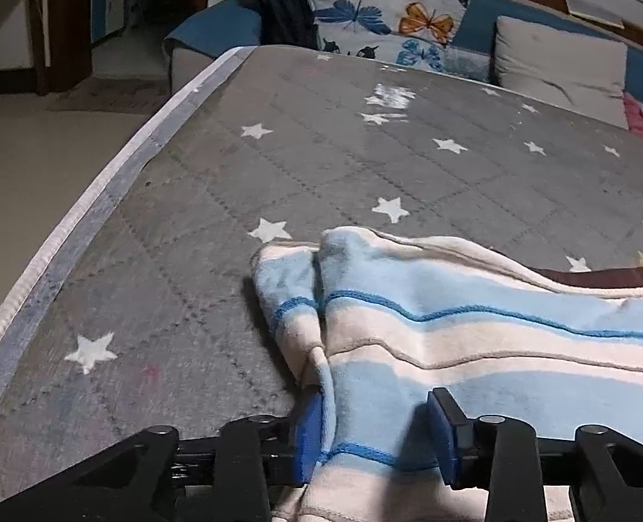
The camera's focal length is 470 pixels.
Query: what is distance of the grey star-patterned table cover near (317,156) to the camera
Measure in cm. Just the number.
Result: 31.9
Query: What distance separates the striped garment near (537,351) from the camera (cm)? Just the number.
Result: 17.2
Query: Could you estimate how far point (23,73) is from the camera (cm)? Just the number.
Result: 197.6
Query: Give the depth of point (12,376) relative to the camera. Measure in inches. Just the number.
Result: 6.3
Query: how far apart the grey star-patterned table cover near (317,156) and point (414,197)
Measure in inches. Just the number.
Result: 2.9
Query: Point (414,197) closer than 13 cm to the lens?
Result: no
